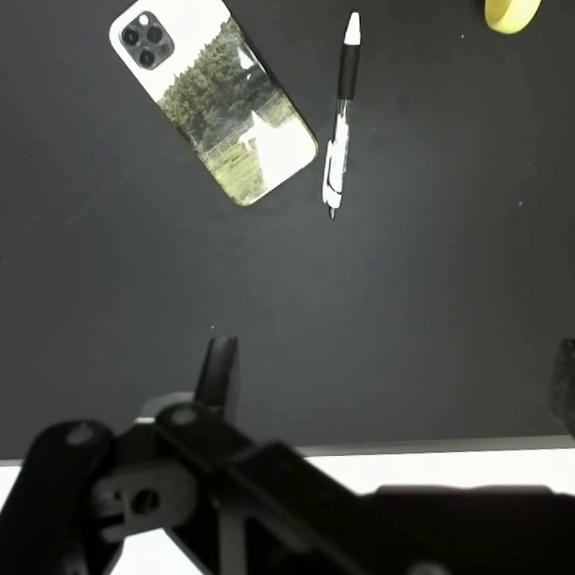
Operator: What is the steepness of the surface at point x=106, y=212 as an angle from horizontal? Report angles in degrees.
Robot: 0°.
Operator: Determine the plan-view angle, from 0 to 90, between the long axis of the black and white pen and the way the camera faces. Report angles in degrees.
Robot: 6°.
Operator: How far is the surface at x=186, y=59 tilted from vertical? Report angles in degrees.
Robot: 88°.
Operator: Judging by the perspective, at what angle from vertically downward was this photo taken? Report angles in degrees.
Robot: 25°.
